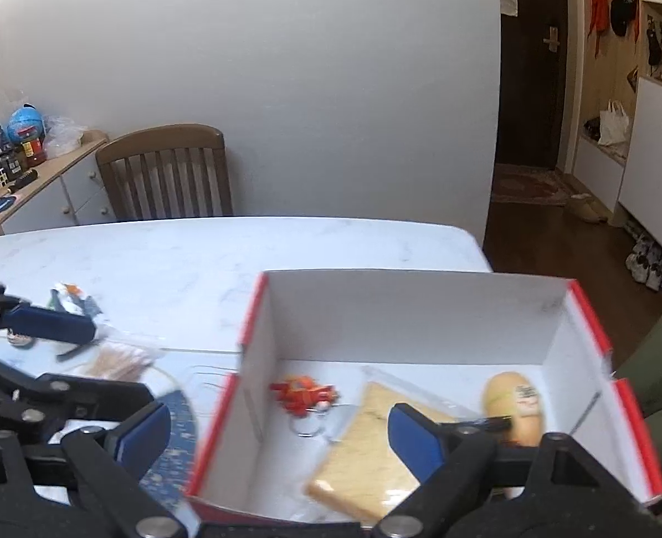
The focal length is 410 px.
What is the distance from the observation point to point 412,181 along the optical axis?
129.5cm

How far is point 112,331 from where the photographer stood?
439mm

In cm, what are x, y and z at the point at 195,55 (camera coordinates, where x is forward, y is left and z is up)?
(107.1, 38.0, 65.0)

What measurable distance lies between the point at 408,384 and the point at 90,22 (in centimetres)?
135.3

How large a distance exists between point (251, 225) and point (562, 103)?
283.2 centimetres

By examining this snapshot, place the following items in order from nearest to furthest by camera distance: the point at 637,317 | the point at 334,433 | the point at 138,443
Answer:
the point at 138,443, the point at 334,433, the point at 637,317

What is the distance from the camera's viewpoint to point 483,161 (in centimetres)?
124.4

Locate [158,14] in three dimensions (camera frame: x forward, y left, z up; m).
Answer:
(0.986, 0.480, 0.780)

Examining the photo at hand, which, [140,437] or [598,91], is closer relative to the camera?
[140,437]

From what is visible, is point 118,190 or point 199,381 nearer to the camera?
point 199,381

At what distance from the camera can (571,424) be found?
284 mm

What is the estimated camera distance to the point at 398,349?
37.5cm

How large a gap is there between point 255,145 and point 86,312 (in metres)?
0.92

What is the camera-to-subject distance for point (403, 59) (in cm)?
108.1

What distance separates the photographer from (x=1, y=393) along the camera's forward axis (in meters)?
0.09

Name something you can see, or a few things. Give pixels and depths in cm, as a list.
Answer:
- red toy [304,394]: 34.4 cm

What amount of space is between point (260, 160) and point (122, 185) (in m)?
0.47

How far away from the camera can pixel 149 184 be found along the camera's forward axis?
4.101 ft
